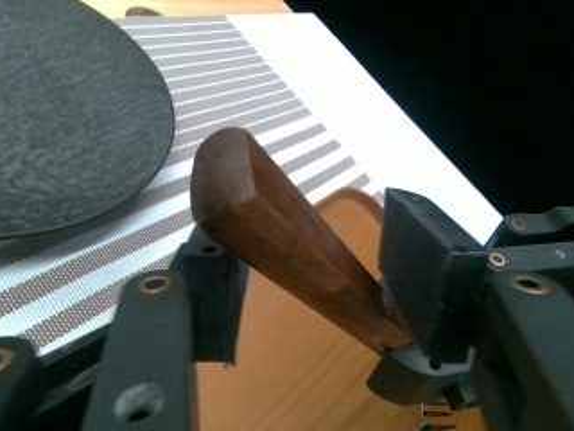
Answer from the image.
In this image, the depth of the spot at (406, 248) is roughly 94 mm.
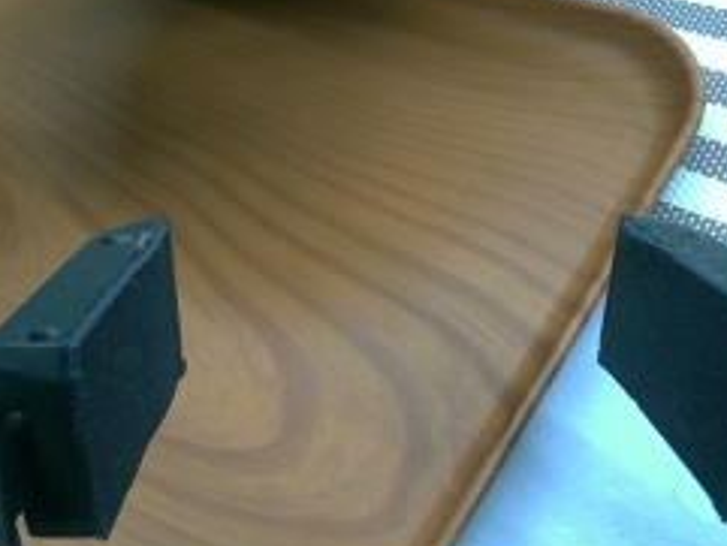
In this image, the depth of the spot at (387, 245) is roughly 173 mm.
